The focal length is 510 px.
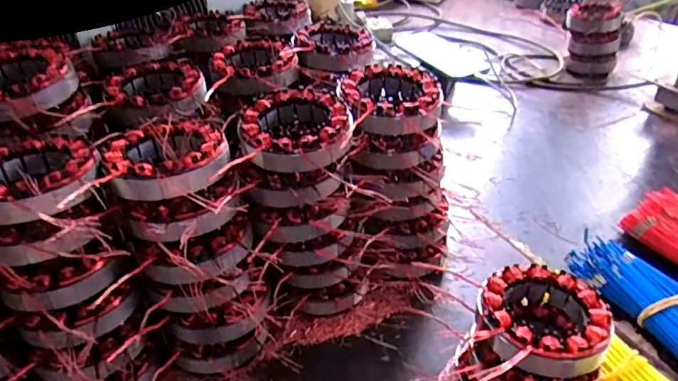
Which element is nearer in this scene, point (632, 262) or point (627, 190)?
point (632, 262)

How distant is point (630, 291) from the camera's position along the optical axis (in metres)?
0.455

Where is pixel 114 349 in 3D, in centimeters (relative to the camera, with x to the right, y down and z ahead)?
(-16.6, 11.8, 37.6)

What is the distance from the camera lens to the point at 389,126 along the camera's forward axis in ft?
1.335

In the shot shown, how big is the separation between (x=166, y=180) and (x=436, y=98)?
221mm

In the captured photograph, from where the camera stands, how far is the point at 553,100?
0.865m

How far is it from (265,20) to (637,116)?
61.4cm

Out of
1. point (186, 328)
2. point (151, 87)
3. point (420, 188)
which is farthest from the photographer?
point (151, 87)

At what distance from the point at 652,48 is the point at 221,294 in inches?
40.39

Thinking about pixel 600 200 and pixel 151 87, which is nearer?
pixel 151 87

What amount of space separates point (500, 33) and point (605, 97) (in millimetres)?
332

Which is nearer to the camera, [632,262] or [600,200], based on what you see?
[632,262]

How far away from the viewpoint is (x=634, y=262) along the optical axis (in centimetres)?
48.4

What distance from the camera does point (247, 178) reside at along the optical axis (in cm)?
39.0

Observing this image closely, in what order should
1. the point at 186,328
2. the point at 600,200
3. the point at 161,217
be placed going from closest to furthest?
the point at 161,217, the point at 186,328, the point at 600,200

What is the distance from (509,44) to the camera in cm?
109.1

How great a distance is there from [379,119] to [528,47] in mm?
796

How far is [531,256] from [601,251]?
6.6 centimetres

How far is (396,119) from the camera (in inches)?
15.90

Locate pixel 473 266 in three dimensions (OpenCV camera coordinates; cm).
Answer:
(13.7, 7.7, 51.6)

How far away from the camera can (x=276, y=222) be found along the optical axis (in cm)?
39.4

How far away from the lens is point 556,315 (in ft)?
1.276

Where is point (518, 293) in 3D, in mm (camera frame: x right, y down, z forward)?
(135, 77, 381)
